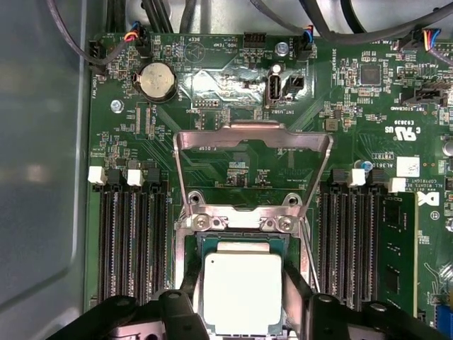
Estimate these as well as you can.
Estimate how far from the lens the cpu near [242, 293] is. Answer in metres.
~0.149 m
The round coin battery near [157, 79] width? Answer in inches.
~0.9 in
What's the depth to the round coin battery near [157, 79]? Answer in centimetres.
~15.8 cm
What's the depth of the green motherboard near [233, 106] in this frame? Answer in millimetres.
~164 mm
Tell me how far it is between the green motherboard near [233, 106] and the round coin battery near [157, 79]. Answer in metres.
~0.046 m
